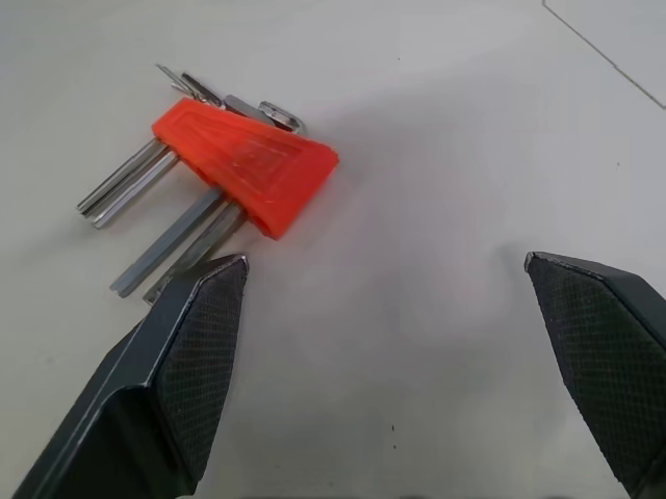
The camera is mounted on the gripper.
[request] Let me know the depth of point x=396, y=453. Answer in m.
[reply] 0.089
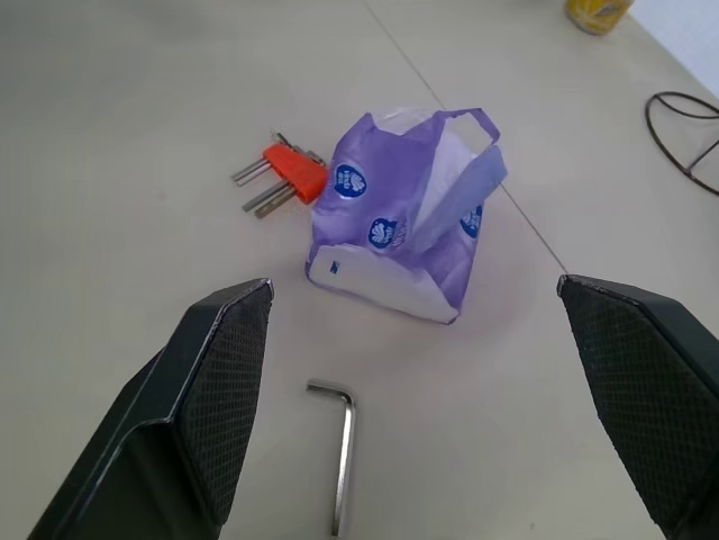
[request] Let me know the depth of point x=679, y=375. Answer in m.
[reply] 0.063
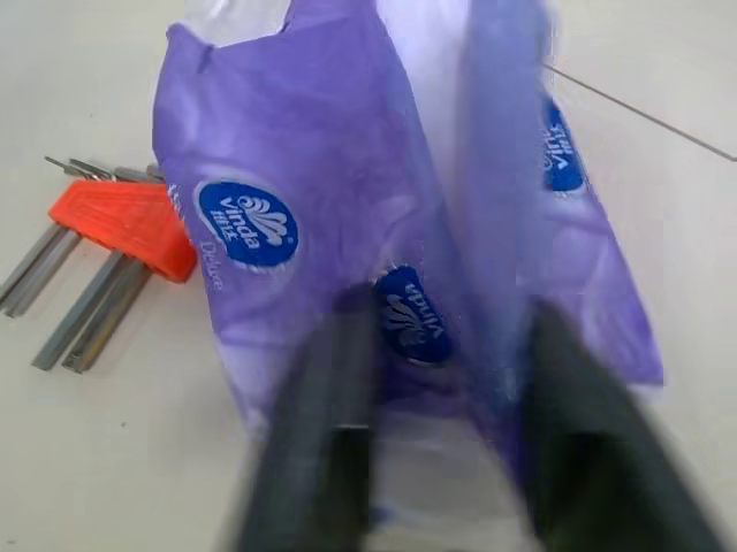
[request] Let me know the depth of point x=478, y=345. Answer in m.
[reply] 0.078
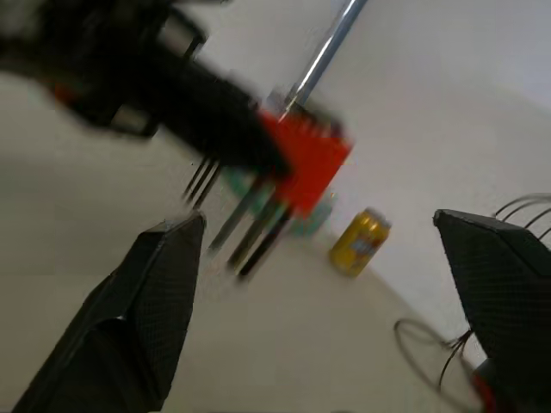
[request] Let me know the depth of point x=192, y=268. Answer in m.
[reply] 0.093
